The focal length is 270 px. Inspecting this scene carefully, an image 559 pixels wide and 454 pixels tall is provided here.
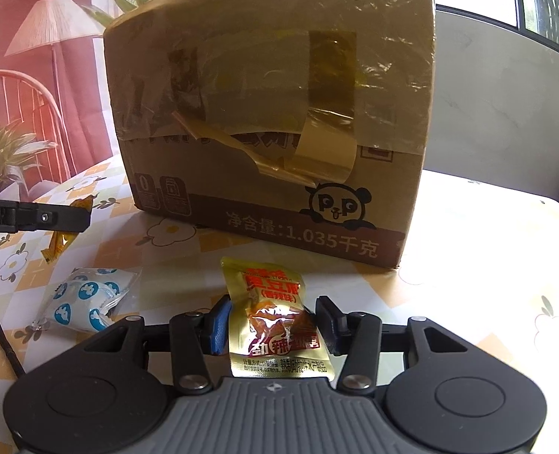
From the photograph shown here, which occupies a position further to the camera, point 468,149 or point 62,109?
point 468,149

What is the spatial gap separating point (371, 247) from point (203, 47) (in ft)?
0.62

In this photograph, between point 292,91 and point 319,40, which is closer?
point 319,40

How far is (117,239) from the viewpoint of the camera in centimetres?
25.7

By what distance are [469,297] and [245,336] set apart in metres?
0.17

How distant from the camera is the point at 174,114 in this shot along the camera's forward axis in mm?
199

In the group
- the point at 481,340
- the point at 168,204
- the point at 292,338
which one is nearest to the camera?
the point at 292,338

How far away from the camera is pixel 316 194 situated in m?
0.19

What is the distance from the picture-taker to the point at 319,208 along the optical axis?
19.8cm

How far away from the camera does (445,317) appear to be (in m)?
0.16

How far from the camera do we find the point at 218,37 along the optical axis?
0.15 metres

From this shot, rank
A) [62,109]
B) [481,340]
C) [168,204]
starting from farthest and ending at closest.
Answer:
[62,109]
[168,204]
[481,340]

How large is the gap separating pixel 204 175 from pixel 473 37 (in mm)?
1476

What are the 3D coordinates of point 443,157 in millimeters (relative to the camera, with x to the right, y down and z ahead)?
(872, -371, 1264)

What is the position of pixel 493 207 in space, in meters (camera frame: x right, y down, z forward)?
(0.275, -0.027, 0.279)

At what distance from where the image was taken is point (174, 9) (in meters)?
0.15

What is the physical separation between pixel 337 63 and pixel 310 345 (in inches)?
5.91

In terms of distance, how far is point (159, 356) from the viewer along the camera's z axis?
0.440 feet

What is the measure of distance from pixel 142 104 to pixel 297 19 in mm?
156

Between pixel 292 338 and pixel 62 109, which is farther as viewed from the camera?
pixel 62 109

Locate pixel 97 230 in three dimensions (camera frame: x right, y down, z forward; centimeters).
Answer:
(-21.3, 0.2, 27.5)

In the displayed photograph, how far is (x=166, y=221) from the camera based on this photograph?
0.918 feet

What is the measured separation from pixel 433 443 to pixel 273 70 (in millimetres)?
186
